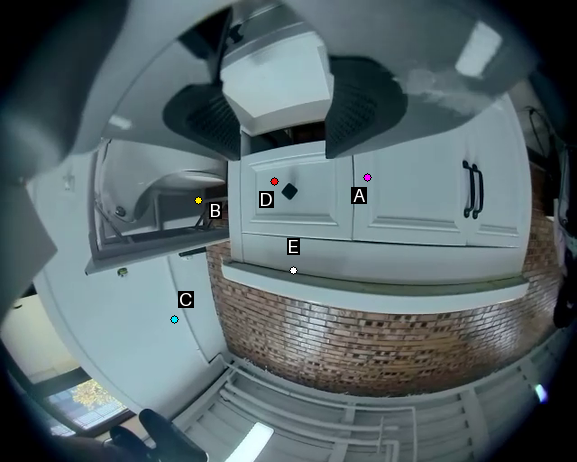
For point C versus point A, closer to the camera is point A.
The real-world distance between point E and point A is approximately 27 cm.
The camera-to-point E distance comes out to 34 cm.
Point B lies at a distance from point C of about 104 cm.
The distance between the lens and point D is 32 cm.
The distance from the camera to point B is 104 cm.
